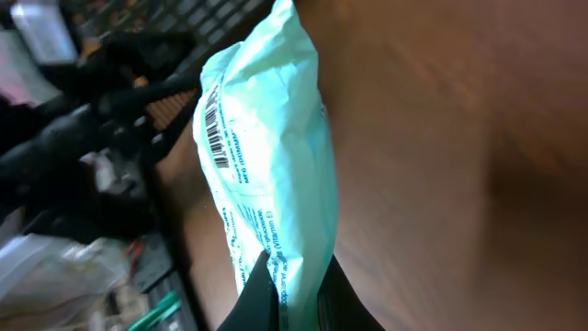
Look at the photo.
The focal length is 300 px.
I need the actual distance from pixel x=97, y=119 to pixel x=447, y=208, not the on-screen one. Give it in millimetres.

approximately 323 millimetres

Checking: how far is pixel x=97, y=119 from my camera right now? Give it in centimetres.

approximately 23.3 centimetres

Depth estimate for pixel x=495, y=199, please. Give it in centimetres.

approximately 27.8 centimetres

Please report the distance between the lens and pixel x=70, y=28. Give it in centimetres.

approximately 21.8 centimetres

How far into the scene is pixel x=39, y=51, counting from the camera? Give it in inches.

approximately 8.5 inches

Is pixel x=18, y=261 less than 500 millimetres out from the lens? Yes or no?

yes

